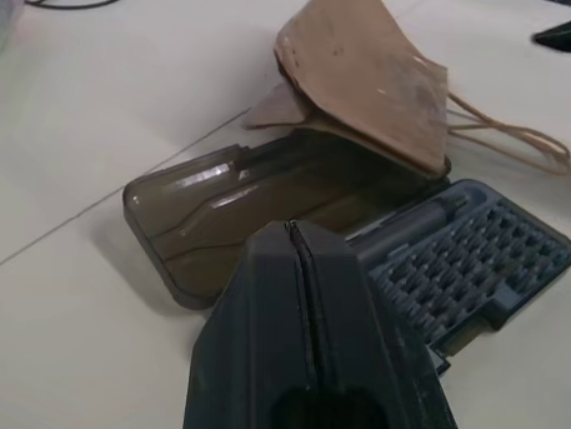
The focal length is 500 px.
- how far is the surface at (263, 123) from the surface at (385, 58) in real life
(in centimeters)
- Around 13.0 centimeters.
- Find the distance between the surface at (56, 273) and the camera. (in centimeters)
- It's roughly 24.7 centimeters from the lens.
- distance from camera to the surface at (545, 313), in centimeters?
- 26.7 centimeters.
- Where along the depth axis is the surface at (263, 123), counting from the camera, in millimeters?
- Looks like 321 millimeters.
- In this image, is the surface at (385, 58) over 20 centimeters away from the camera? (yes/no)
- Yes.
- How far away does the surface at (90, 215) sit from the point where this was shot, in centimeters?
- Its depth is about 28.0 centimeters.
